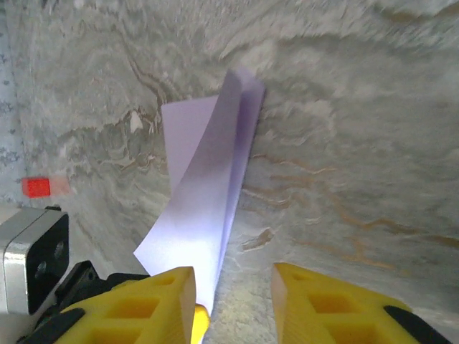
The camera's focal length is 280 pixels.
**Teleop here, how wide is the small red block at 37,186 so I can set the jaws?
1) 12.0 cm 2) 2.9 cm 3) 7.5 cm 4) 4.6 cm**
4

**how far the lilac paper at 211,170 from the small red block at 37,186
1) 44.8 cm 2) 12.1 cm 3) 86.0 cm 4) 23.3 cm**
1

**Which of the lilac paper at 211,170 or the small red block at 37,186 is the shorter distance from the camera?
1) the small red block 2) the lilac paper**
2

